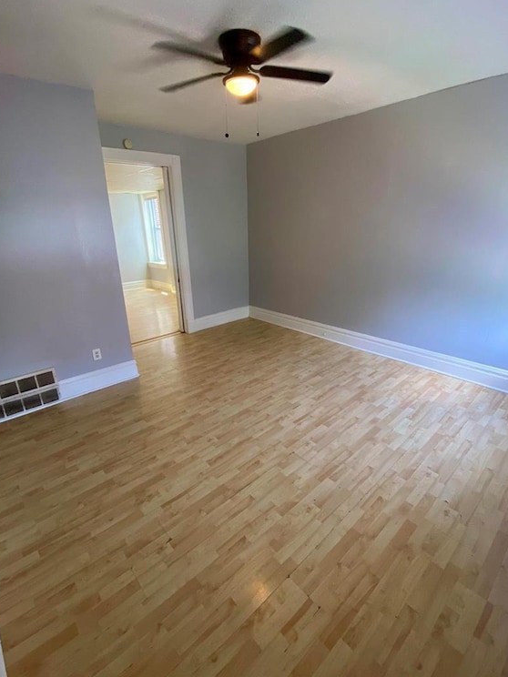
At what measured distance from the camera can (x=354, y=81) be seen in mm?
2483

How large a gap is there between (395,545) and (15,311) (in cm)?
299

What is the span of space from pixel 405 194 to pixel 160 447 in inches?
124

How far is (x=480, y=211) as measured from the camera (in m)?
2.71

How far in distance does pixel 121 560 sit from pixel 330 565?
3.14 ft

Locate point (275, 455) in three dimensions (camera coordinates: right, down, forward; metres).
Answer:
(0.14, 0.77, 2.12)

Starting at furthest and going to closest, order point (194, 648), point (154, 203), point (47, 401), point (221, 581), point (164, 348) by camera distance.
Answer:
1. point (154, 203)
2. point (164, 348)
3. point (47, 401)
4. point (221, 581)
5. point (194, 648)

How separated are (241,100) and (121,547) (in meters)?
3.29

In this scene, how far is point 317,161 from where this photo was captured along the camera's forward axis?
371cm

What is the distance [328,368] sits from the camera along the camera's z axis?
132 inches

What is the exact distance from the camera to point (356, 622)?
48.9 inches

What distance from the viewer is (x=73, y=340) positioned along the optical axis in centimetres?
284

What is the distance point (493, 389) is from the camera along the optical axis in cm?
288

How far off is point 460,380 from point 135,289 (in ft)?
22.6

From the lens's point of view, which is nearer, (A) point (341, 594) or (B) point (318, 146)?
(A) point (341, 594)

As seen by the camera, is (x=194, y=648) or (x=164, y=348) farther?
(x=164, y=348)

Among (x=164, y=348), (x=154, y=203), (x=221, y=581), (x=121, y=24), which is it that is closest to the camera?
(x=221, y=581)

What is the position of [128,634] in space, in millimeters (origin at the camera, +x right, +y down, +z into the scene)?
(-477, 1125, 1212)

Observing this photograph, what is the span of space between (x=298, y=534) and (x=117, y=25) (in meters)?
2.78

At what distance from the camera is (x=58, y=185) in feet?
8.27

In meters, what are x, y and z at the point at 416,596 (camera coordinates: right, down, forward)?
(0.67, 1.06, 1.33)

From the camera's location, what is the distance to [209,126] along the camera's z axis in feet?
11.4

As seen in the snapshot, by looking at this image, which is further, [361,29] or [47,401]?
[47,401]
